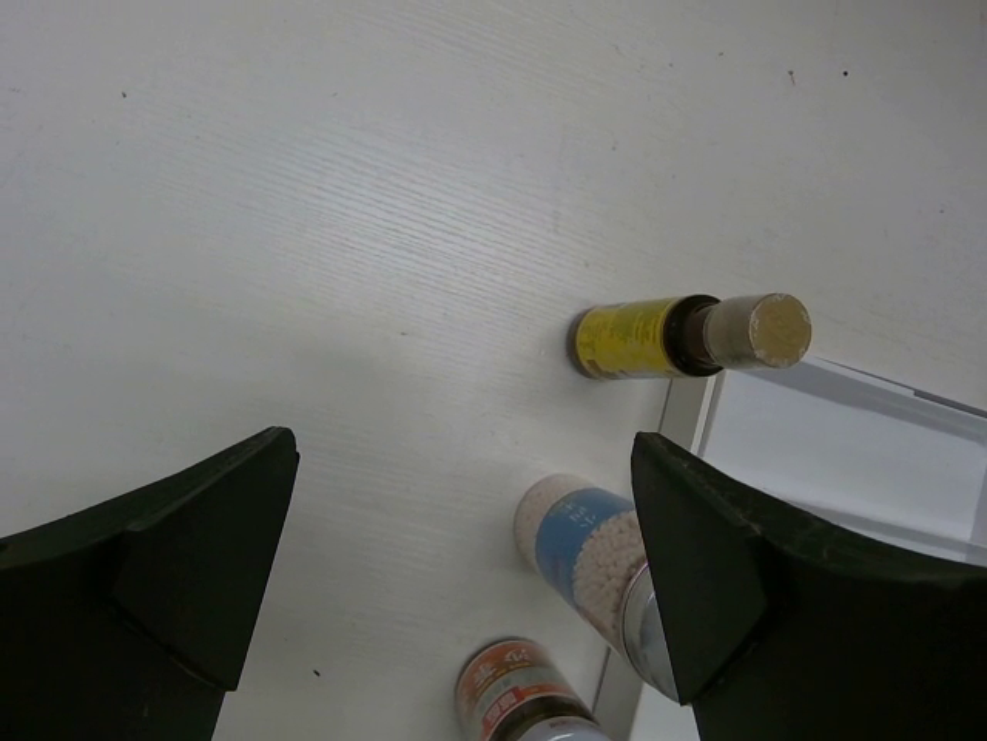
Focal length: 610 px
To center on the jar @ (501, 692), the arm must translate right.
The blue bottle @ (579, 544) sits 11 inches from the camera.
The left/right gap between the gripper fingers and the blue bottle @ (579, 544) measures 2 inches to the right.
